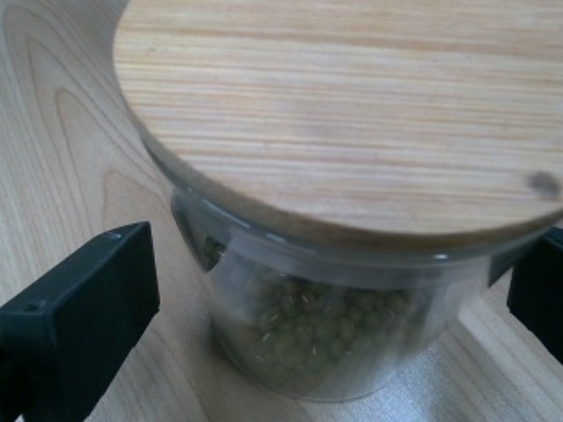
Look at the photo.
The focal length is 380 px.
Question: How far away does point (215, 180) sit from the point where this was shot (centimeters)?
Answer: ~4.6 centimeters

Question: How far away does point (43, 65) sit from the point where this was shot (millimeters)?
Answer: ~202 millimeters

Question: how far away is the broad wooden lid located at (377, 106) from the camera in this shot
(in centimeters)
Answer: ~5.3 centimeters

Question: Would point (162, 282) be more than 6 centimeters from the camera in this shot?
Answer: yes

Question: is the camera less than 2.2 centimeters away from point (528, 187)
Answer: no

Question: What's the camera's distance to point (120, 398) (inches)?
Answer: ~4.2 inches

